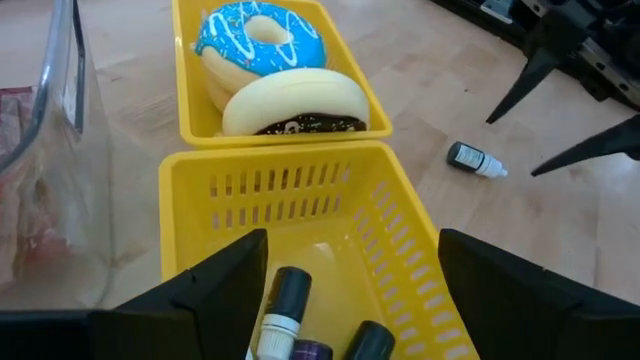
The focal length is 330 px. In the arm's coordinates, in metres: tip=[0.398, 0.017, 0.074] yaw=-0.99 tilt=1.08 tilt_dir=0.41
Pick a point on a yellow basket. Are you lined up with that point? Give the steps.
Yellow basket: at (327, 193)
Going straight down, the gripper lands at: (307, 302)
Gap right in the picture: about 0.007 m
Gap up in the picture: about 0.060 m
Picture right, in the arm's axes = (cos(yaw), sin(yaw)) = (cos(-0.99), sin(-0.99)) = (0.549, -0.836)
Picture up, in the arm's axes = (-sin(yaw), cos(yaw)) = (0.836, 0.549)
Move = gap right * picture right + gap up * picture up = 0.007 * (0.549, -0.836) + 0.060 * (0.836, 0.549) = (0.054, 0.027) m
Goal = tip + move = (0.398, 0.017) + (0.054, 0.027) = (0.452, 0.044) m
Distance to move = sqrt(0.054^2 + 0.027^2) = 0.060 m
Lined up (within 0.02 m)? 0.060 >= 0.02, so no
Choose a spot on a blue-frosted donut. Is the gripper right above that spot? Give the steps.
Blue-frosted donut: at (263, 58)
Going straight down, the gripper lands at: (307, 302)
Gap right in the picture: about -0.042 m
Gap up in the picture: about 0.120 m
Picture right, in the arm's axes = (cos(yaw), sin(yaw)) = (cos(-0.99), sin(-0.99)) = (0.549, -0.836)
Picture up, in the arm's axes = (-sin(yaw), cos(yaw)) = (0.836, 0.549)
Move = gap right * picture right + gap up * picture up = -0.042 * (0.549, -0.836) + 0.120 * (0.836, 0.549) = (0.077, 0.101) m
Goal = tip + move = (0.398, 0.017) + (0.077, 0.101) = (0.475, 0.118) m
Distance to move = sqrt(0.077^2 + 0.101^2) = 0.127 m
Lined up (within 0.02 m)? 0.127 >= 0.02, so no
